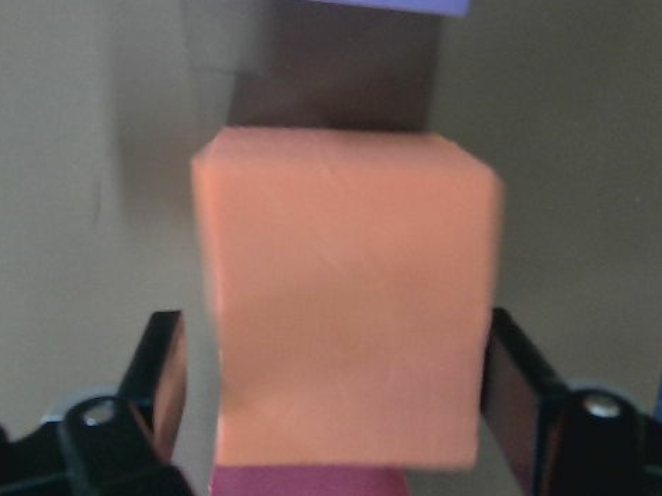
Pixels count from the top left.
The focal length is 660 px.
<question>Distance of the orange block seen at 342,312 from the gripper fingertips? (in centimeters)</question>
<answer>about 2.8 centimetres</answer>
